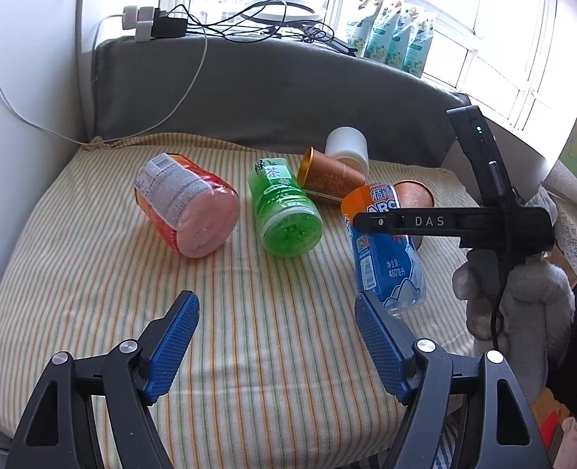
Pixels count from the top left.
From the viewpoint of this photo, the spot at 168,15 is 32 cm away.
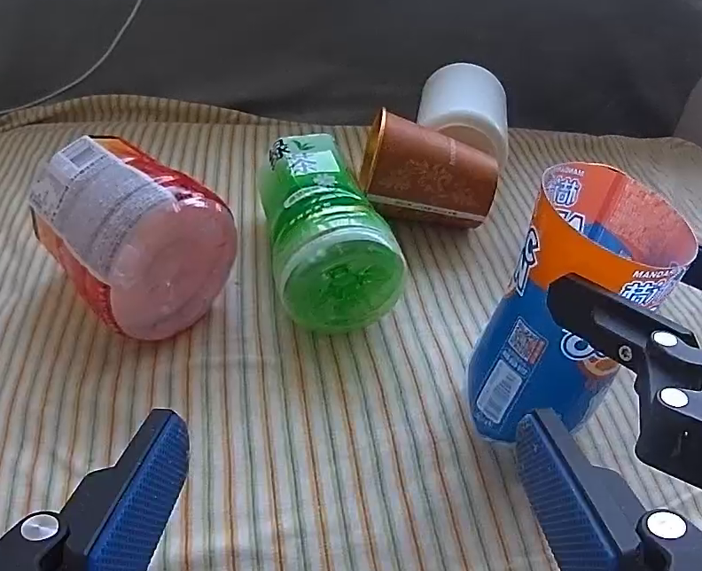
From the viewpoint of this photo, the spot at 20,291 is 28 cm away.
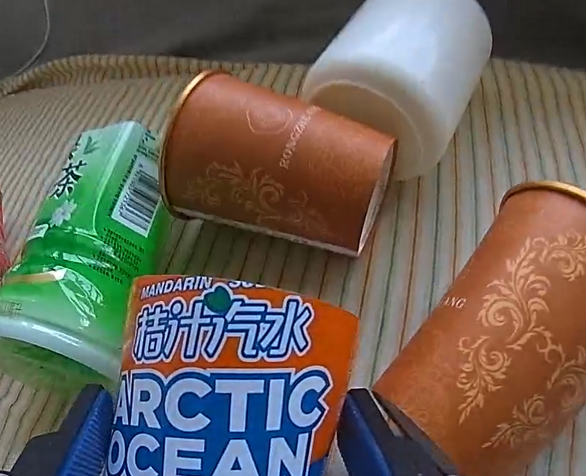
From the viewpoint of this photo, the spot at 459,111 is 20 cm away.
